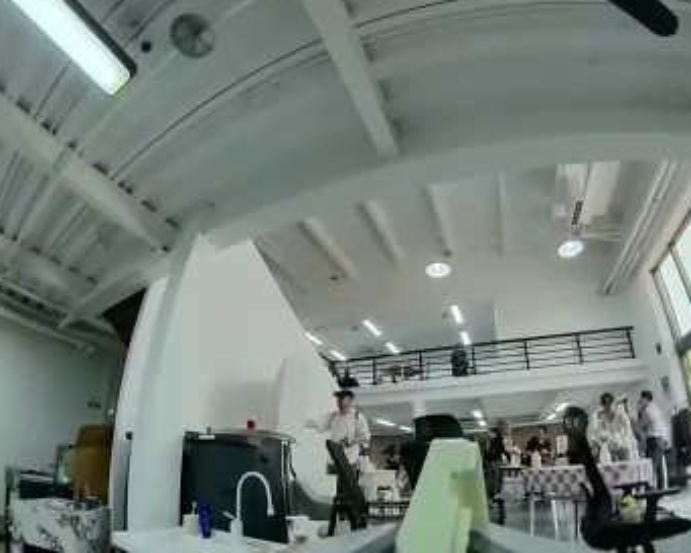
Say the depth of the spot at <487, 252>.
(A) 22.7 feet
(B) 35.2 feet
A
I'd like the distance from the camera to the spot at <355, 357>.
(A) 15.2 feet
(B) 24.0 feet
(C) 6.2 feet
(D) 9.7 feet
B
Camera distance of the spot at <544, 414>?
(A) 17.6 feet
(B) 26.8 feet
A
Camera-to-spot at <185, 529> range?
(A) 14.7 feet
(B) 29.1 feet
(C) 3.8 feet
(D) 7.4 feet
C
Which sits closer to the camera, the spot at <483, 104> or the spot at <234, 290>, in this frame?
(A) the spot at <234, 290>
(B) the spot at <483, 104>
B
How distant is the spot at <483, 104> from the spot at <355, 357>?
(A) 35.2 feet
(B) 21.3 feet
B
